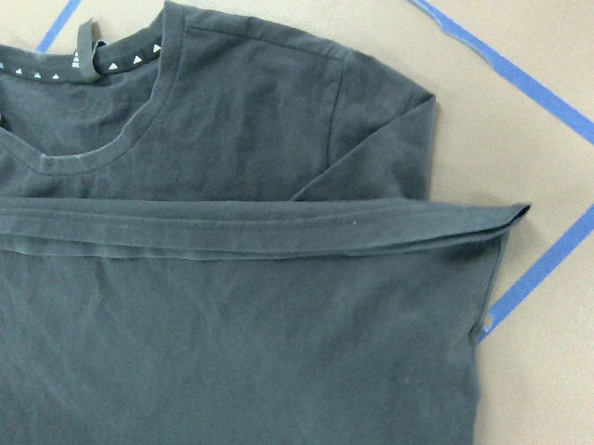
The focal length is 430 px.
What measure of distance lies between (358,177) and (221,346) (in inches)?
5.85

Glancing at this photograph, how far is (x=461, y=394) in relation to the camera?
10.19 inches

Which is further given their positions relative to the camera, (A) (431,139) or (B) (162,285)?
(B) (162,285)

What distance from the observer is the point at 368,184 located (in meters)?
0.280

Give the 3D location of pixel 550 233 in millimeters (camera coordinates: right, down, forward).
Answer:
(152, 7, 257)

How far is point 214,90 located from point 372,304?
0.188 m

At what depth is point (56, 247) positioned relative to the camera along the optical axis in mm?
331

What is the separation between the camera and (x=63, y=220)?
32.4 centimetres

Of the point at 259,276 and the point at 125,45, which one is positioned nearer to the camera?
the point at 259,276

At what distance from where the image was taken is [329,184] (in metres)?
0.287

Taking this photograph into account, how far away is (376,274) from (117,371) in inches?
7.97

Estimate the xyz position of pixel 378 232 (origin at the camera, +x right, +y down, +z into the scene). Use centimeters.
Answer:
(5.0, 0.7, 26.6)

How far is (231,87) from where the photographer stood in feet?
1.017

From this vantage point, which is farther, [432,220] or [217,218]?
[217,218]

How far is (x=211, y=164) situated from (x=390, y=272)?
0.147 m

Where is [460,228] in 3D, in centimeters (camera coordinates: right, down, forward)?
(9.6, 0.4, 25.3)

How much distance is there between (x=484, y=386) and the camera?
262 millimetres

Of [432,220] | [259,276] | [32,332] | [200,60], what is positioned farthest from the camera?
[32,332]

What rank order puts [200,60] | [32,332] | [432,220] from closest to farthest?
[432,220] → [200,60] → [32,332]

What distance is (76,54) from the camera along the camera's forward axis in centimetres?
34.0

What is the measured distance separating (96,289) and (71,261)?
3.1 centimetres

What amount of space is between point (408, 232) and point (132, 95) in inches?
9.05

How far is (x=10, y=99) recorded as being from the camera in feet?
1.181
